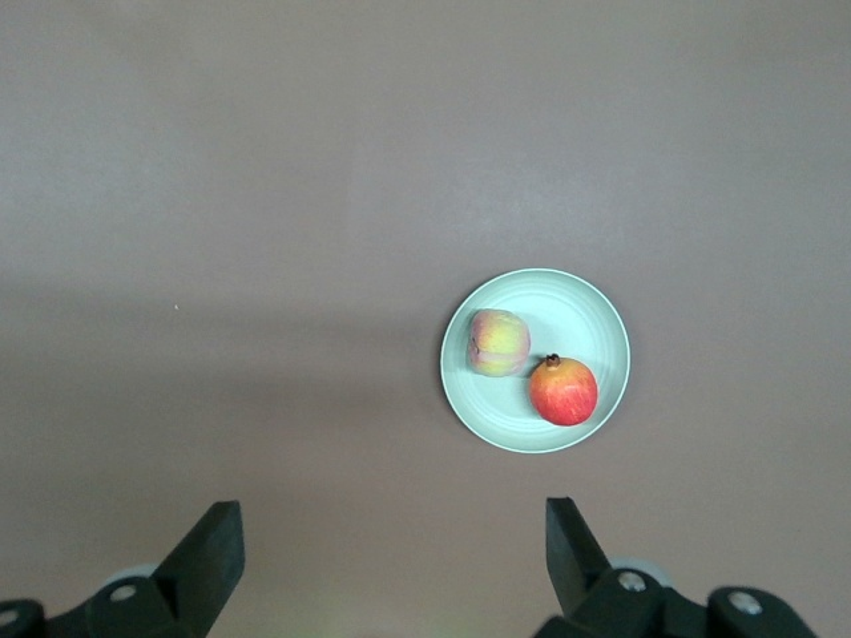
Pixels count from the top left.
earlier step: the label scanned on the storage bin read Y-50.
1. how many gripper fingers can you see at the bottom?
there are two gripper fingers.
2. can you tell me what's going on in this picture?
a dark two-fingered gripper is above a plain greyish surface where a round dish holds some fruit.
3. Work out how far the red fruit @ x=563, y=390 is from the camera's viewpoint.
In this image, the depth of the red fruit @ x=563, y=390 is roughly 22.8 in.
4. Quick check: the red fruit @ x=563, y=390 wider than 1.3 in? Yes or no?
yes
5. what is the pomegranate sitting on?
a light green plate
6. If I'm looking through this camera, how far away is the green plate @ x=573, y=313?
The range from the camera to the green plate @ x=573, y=313 is 24.8 in.
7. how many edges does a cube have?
twelve
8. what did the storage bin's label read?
Y-50
